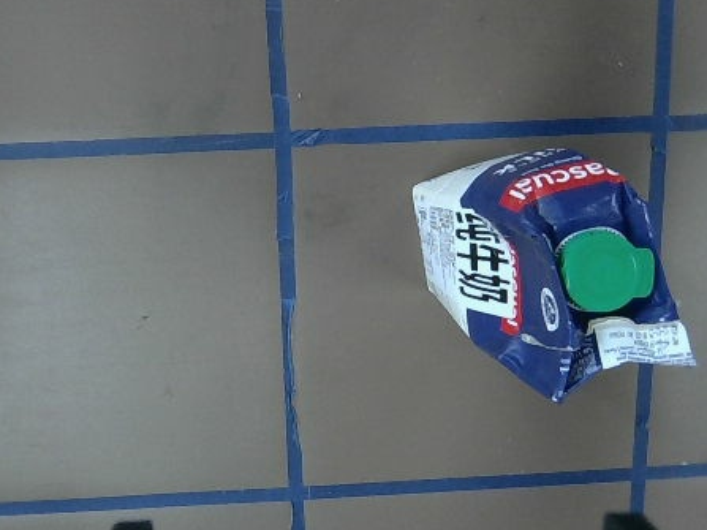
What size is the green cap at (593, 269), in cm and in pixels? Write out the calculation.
Real span ≈ 3.5 cm
Edges: (560, 269), (654, 269)
Span in the image = 654 - 560 = 94 px
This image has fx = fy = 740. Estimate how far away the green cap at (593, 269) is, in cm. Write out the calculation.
Distance = focal length * real span / span in the image = 740 * 3.5 / 94 = 27.6 cm
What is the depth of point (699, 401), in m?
0.497
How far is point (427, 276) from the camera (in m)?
0.459
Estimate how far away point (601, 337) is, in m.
0.286
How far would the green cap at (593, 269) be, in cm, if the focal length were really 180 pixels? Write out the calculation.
Distance = focal length * real span / span in the image = 180 * 3.5 / 94 = 6.7 cm
